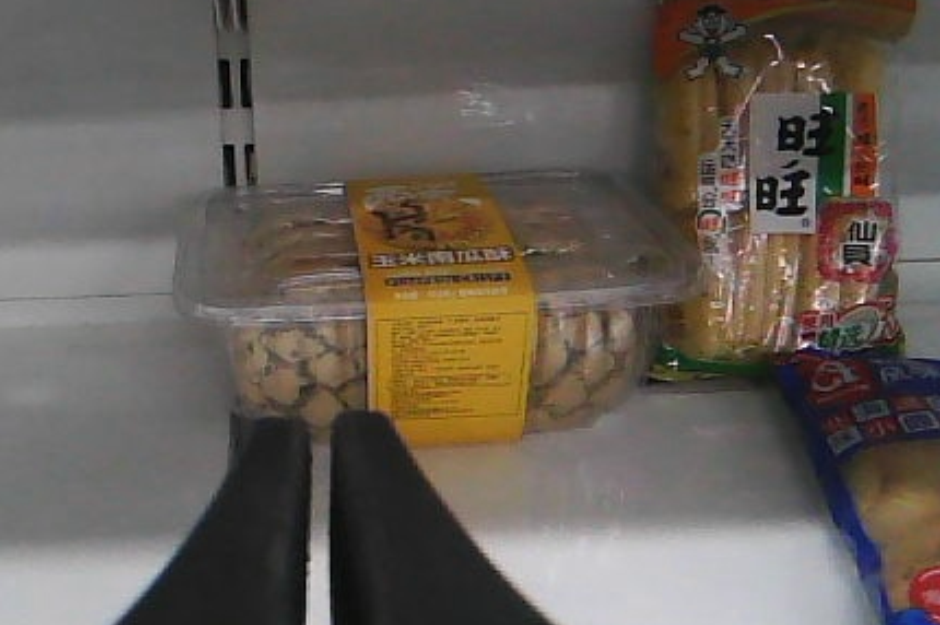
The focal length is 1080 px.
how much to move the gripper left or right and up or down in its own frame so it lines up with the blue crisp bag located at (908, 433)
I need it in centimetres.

24.4 cm right, then 16.8 cm down.

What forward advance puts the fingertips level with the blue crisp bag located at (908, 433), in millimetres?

About 280 mm.

